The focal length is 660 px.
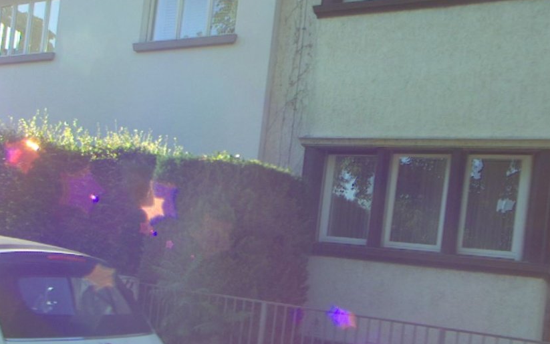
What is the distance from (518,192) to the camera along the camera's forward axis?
8.80 metres

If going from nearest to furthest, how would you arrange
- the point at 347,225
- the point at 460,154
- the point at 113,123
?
1. the point at 460,154
2. the point at 347,225
3. the point at 113,123

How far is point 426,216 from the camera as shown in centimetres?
928

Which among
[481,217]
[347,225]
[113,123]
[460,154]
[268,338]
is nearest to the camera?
[268,338]

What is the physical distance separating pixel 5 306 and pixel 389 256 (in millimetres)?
6158

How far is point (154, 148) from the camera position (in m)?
9.39

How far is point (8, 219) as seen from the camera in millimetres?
8805

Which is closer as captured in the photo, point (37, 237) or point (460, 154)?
point (460, 154)

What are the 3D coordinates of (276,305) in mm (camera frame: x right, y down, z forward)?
(15, 1494, 7606)

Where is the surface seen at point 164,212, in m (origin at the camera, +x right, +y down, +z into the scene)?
(-1.28, 0.45, 7.61)

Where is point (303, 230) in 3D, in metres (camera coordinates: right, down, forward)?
(0.34, 0.70, 8.21)

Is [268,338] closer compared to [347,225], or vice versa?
[268,338]

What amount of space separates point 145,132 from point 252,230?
4.72 metres

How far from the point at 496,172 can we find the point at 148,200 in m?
4.61

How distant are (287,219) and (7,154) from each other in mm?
4054

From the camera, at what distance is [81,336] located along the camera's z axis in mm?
3041

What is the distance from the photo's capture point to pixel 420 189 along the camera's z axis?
9.39 m

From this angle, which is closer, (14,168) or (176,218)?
(176,218)

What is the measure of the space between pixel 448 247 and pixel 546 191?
121 centimetres

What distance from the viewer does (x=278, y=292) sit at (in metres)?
7.55

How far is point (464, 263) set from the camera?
796cm

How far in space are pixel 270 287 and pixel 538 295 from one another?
3008 millimetres

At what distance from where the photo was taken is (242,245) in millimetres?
7185
